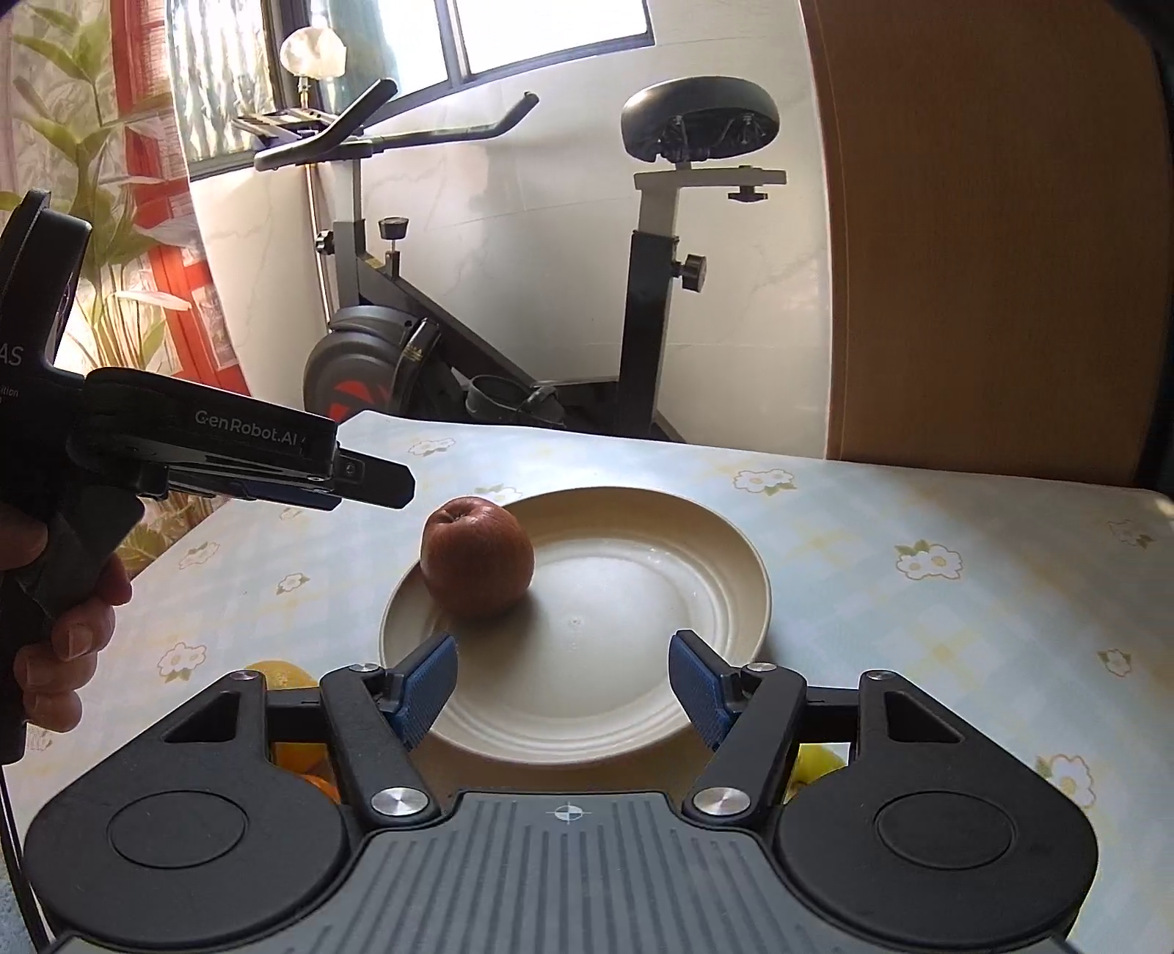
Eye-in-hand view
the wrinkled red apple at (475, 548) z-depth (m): 0.272
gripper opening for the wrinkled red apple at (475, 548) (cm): 5.9
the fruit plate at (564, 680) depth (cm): 25.7
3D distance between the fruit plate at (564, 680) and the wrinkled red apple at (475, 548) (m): 0.079
